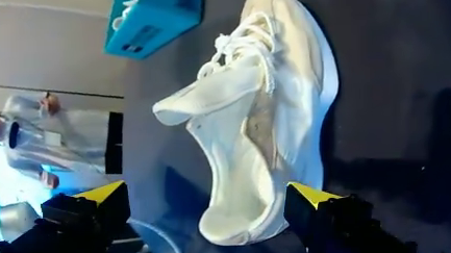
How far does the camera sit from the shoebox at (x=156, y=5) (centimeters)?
37.3 centimeters
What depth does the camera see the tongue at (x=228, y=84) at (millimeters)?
158 millimeters
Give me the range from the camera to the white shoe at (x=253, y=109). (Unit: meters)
0.160 meters
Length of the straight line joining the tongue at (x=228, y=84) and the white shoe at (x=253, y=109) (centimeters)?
2.6 centimeters
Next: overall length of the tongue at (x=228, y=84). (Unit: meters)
0.091 meters
